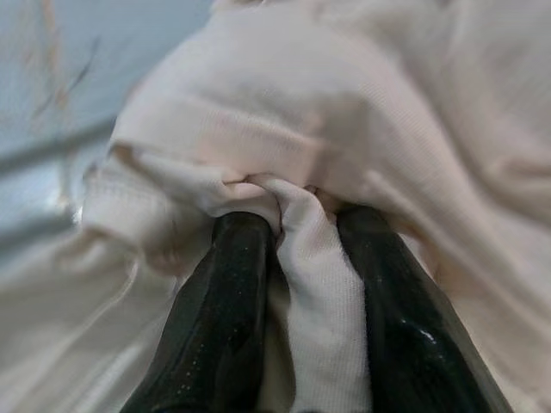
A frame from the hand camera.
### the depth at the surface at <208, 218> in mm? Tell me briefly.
Close to 87 millimeters.

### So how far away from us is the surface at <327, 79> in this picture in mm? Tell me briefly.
Depth: 76 millimeters.

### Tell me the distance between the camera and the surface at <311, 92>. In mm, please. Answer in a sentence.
It's 76 millimeters away.

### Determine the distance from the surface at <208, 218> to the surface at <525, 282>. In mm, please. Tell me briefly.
Around 73 millimeters.

